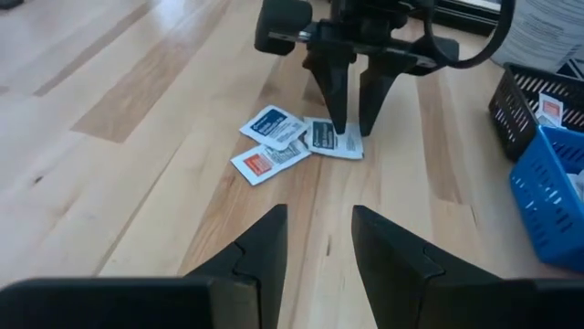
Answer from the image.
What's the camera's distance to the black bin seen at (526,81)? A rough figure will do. 33 cm.
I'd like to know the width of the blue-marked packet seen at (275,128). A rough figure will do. 5 cm.
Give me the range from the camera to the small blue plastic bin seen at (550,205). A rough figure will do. 22 cm.
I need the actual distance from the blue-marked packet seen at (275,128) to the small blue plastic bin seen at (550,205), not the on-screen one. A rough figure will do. 23 cm.
